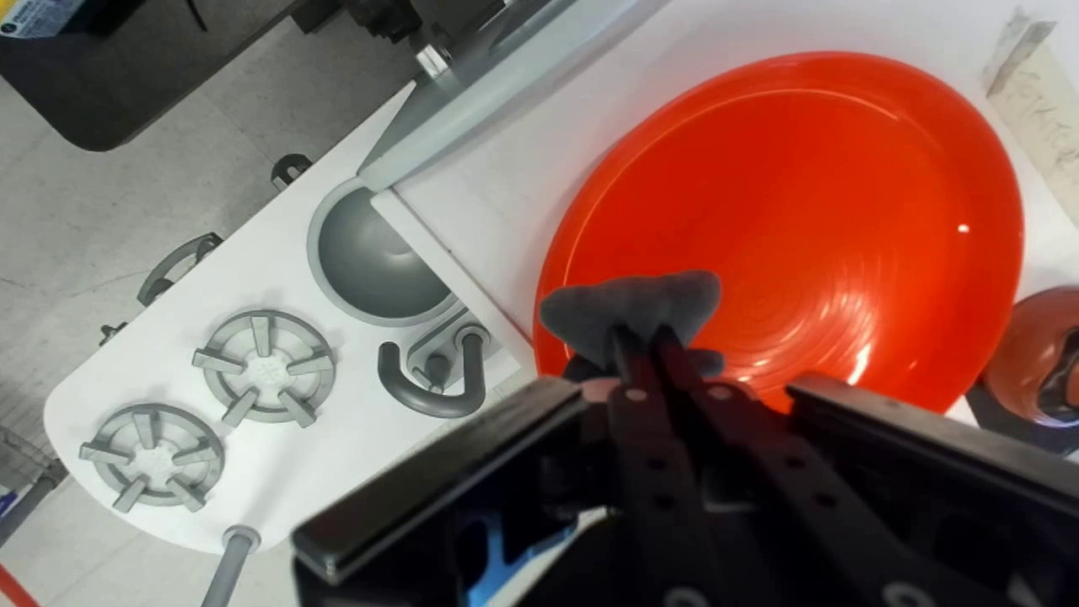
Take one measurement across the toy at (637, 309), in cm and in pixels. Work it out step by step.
True size ≈ 4.9 cm
Edges: (562, 339), (718, 278)
Size in pixels = sqrt((718 - 562)^2 + (339 - 278)^2) = 168 px
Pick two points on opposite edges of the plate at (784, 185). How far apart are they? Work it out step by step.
True size ≈ 16.2 cm
Edges: (579, 191), (1020, 267)
Size in pixels = sqrt((1020 - 579)^2 + (267 - 191)^2) = 448 px
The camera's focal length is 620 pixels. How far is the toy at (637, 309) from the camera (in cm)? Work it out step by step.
Depth = focal length * true size / size in pixels = 620 * 4.9 / 168 = 18.1 cm
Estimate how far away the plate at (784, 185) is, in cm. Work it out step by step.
Depth = focal length * true size / size in pixels = 620 * 16.2 / 448 = 22.4 cm
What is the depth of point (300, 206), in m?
0.591
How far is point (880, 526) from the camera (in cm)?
8.2
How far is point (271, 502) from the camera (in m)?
0.723
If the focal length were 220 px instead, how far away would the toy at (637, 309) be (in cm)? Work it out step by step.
Depth = focal length * true size / size in pixels = 220 * 4.9 / 168 = 6.4 cm
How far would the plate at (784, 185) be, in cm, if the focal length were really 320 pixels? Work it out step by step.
Depth = focal length * true size / size in pixels = 320 * 16.2 / 448 = 11.6 cm
